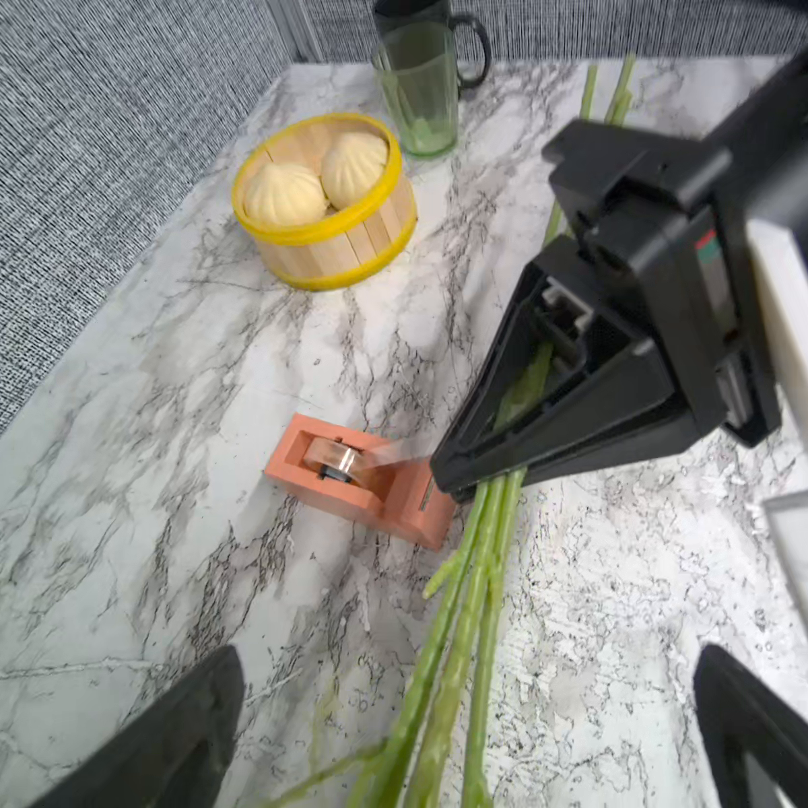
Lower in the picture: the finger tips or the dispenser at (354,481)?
The finger tips.
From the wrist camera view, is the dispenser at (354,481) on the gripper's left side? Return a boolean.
true
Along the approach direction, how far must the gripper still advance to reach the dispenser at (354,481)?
Roughly 17 cm.
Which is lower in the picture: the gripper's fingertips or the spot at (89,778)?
The spot at (89,778).
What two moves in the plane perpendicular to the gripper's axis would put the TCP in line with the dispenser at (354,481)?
6 cm left, then 8 cm down.
